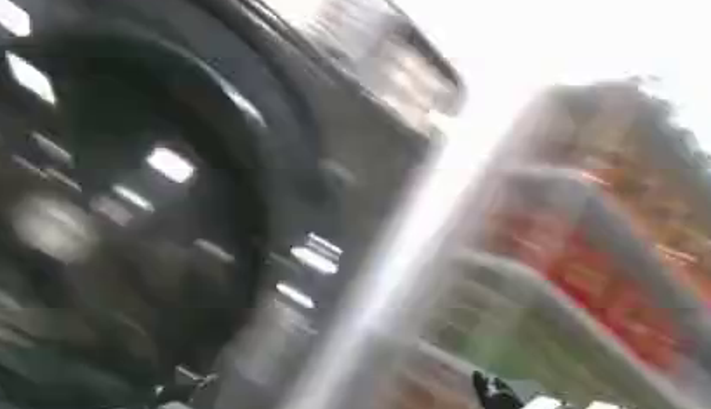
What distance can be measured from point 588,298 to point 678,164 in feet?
1.547

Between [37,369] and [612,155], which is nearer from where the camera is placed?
[37,369]

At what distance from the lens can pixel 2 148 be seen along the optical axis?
58.5 cm

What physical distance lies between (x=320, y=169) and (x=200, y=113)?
0.160 m

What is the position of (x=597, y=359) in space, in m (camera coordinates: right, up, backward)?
(0.734, -0.471, -1.753)

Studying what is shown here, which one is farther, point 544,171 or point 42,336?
point 544,171

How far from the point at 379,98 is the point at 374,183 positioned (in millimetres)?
109

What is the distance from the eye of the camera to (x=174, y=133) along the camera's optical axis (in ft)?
2.157

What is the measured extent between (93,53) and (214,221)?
226 mm

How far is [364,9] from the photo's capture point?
714 millimetres

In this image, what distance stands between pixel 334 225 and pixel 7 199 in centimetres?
37.6

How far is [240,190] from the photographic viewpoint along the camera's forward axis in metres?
0.694

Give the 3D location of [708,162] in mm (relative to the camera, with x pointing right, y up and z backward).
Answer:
(1053, 121, -1780)

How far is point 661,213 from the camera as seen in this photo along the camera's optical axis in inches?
69.14

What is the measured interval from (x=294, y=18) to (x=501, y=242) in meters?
1.116

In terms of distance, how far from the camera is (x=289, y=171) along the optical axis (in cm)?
70.4

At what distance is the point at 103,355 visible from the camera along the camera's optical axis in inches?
25.43

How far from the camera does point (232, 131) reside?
2.191 ft

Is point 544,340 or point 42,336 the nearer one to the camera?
point 42,336

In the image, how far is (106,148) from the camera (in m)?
0.638

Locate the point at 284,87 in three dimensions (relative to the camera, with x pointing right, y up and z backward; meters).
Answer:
(-0.084, 0.134, -0.676)
